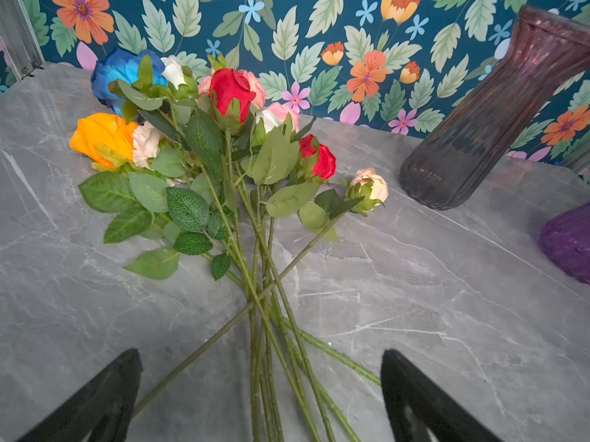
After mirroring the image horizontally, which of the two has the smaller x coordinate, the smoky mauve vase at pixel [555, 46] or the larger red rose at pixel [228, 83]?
the smoky mauve vase
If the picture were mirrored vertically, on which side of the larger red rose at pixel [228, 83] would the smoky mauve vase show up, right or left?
right
